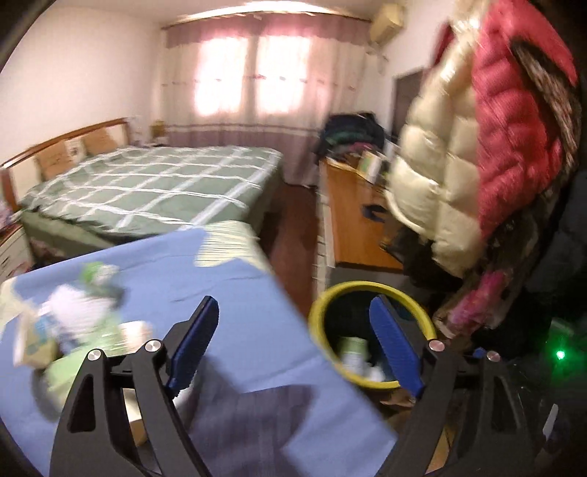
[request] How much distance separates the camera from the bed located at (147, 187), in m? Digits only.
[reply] 1.133
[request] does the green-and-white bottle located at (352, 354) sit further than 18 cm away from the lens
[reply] yes
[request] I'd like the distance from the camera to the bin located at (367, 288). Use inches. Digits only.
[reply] 17.4
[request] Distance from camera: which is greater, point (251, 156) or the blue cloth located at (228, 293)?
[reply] point (251, 156)
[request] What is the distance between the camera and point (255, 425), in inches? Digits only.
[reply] 6.6
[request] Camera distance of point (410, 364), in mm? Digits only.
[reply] 71
